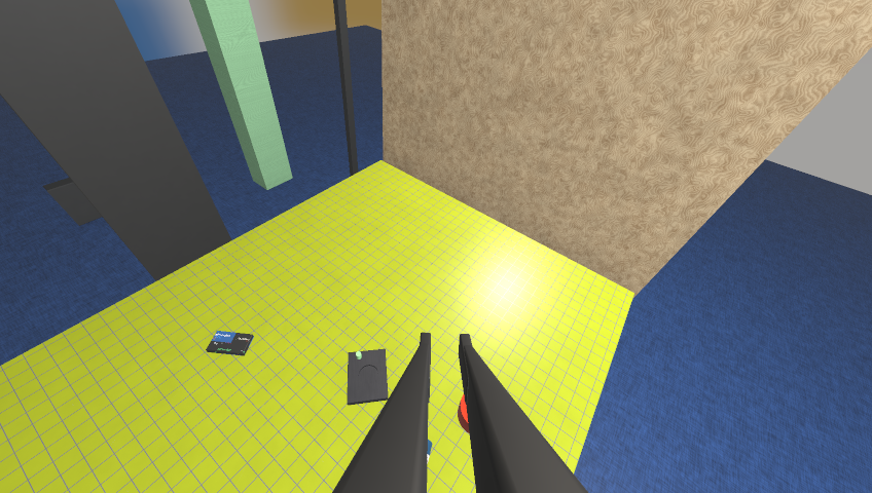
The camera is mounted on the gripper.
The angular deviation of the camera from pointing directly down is 44 degrees.
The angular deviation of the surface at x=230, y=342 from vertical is 90 degrees.
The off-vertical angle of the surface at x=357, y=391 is 90 degrees.
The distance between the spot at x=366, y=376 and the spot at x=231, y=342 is 22.7 centimeters.
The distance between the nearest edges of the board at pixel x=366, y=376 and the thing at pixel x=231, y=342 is 16.2 centimeters.
